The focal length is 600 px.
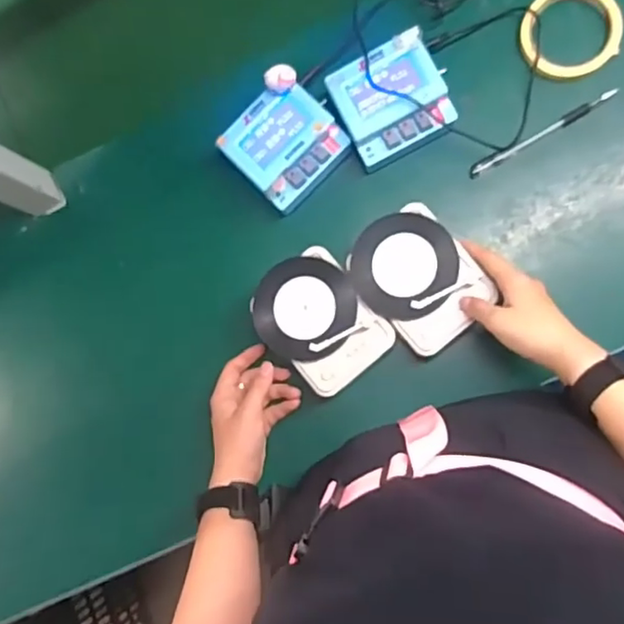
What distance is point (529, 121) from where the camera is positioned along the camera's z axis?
603 millimetres

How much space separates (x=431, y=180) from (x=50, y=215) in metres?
0.44

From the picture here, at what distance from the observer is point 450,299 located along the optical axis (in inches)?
22.30

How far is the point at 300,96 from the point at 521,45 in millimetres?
229

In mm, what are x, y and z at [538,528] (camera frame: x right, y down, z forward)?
(110, 105, 290)

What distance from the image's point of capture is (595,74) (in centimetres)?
59.7

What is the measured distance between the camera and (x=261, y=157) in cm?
61.0

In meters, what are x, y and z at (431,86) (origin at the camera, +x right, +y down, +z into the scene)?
(0.116, -0.219, 0.581)

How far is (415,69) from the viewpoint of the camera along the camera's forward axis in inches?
22.95

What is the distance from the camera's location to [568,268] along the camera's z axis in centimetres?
59.6

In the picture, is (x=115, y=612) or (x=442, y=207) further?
(x=115, y=612)

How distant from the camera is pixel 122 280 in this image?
808 mm

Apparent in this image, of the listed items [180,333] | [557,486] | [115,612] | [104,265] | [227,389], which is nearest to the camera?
[557,486]

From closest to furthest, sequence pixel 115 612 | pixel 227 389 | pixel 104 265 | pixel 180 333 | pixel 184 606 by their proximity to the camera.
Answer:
pixel 184 606, pixel 227 389, pixel 104 265, pixel 180 333, pixel 115 612

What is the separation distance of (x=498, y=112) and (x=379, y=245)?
18.8cm

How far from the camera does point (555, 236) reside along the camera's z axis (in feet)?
1.97

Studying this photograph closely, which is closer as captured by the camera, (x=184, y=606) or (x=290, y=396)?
(x=184, y=606)

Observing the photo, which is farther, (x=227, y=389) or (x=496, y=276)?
(x=227, y=389)

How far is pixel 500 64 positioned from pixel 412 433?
1.297 ft

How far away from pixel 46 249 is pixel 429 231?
463mm

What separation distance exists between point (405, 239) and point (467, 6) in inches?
10.34

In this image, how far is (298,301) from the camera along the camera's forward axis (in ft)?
1.93

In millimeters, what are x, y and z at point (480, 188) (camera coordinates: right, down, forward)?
(171, -126, 609)
